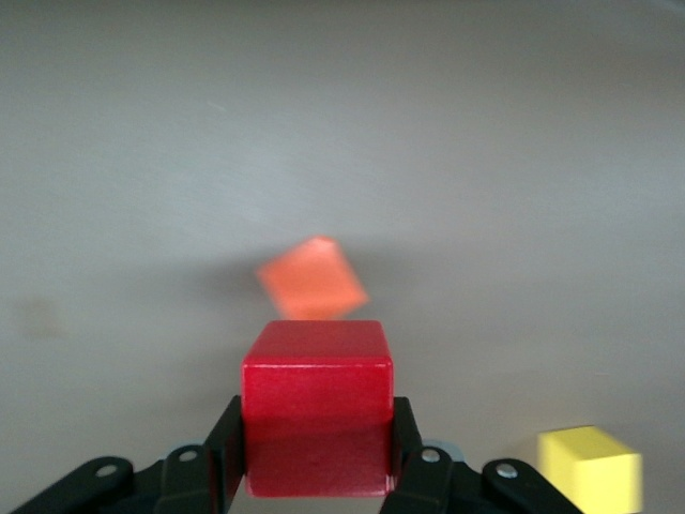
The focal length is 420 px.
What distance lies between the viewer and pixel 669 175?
1.197 feet

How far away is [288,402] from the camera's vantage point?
0.14m

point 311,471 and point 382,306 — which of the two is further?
point 382,306

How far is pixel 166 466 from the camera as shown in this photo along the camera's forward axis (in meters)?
0.11

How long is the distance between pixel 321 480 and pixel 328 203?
21.3 cm

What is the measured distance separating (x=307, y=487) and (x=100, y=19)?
323 mm

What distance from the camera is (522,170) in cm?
34.2

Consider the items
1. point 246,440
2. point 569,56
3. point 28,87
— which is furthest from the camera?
point 569,56

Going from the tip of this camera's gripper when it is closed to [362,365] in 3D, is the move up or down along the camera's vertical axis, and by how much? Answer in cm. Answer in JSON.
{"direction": "up", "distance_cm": 2.8}

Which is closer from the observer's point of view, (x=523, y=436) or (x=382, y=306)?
(x=382, y=306)

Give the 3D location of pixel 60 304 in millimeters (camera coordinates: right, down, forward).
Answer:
(-204, 31, 293)

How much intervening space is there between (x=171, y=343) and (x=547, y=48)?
37.9cm

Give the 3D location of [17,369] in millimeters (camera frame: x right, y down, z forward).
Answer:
(-233, 77, 292)

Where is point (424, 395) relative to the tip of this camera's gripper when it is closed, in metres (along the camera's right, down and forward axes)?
(0.075, 0.049, 0.179)

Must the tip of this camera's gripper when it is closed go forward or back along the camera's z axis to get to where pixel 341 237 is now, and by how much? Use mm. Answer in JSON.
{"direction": "forward", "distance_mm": 158}

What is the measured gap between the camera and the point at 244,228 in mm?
310

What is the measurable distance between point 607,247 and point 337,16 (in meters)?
0.30

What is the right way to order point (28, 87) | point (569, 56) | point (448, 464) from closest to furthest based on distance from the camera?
point (448, 464) < point (28, 87) < point (569, 56)

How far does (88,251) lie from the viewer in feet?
0.96

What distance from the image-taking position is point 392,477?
5.52 inches

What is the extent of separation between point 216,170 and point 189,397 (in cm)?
17.2

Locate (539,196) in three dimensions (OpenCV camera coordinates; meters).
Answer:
(0.163, -0.055, 0.346)

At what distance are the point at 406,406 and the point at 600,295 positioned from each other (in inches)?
11.64

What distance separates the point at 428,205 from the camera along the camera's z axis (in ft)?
1.09

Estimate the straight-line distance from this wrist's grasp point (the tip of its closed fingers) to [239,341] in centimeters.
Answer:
16.7

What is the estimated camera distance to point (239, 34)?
0.30m
